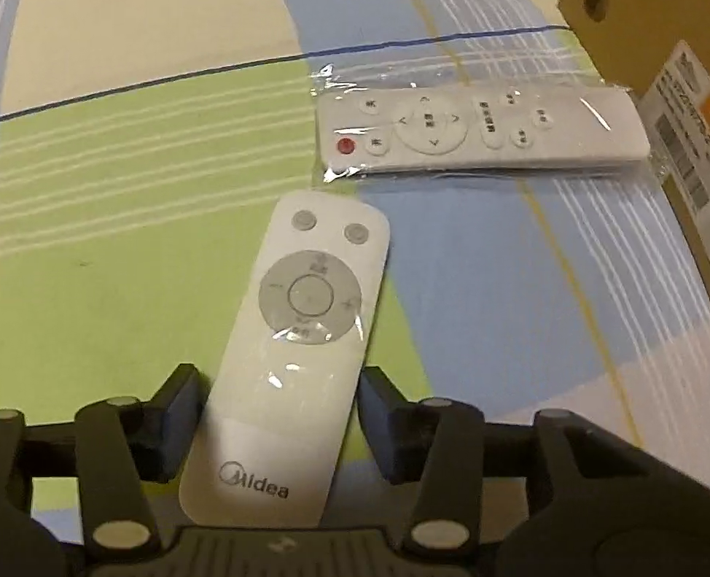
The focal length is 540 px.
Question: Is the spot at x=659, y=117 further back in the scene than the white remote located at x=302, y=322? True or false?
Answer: True

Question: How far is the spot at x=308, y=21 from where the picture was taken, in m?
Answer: The depth is 0.238 meters.

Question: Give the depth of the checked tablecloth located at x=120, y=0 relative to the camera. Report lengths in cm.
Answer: Roughly 23.2 centimeters.

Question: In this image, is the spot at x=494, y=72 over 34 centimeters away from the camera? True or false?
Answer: False

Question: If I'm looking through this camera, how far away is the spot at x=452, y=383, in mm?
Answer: Roughly 177 millimeters.

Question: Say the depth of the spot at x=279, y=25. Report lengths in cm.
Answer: About 23.5 centimeters from the camera.

